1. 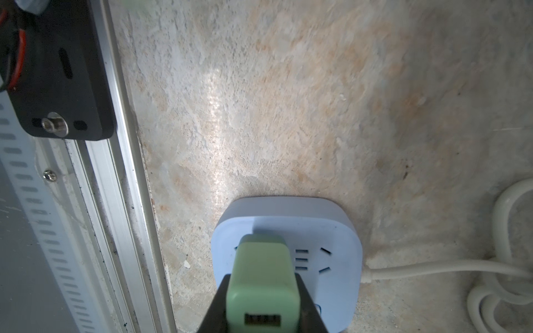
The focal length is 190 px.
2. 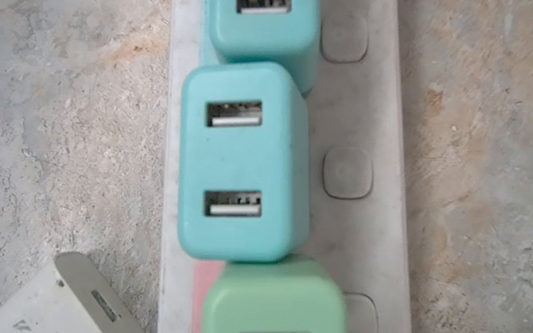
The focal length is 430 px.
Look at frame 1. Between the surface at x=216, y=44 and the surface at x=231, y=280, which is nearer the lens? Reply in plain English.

Comparing the surface at x=231, y=280 and the surface at x=216, y=44, the smaller distance from the camera belongs to the surface at x=231, y=280.

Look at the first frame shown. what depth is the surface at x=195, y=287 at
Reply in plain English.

Measured from the camera, the surface at x=195, y=287 is 0.185 m away.

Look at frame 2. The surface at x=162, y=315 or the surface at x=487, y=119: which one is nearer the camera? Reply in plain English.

Depth-wise, of the surface at x=162, y=315 and the surface at x=487, y=119, the nearer is the surface at x=162, y=315.

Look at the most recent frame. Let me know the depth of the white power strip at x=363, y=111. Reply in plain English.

The white power strip at x=363, y=111 is at a depth of 0.145 m.

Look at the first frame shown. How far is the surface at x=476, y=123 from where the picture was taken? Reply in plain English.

The camera depth at the surface at x=476, y=123 is 0.108 m.

